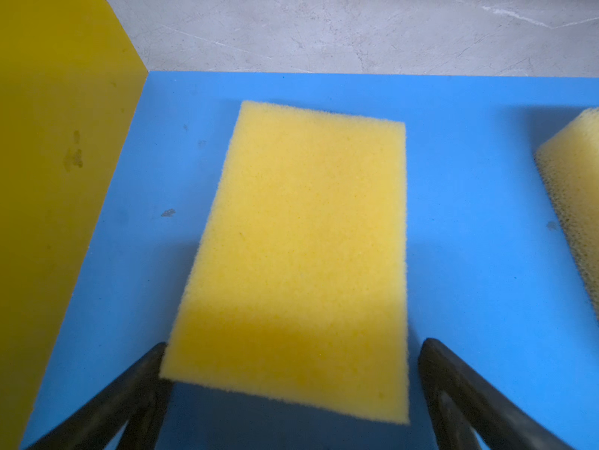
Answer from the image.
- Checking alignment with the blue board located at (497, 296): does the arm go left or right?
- Right
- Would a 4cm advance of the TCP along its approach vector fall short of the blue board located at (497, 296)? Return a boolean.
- False
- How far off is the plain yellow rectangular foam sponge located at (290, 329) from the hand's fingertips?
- 2.7cm
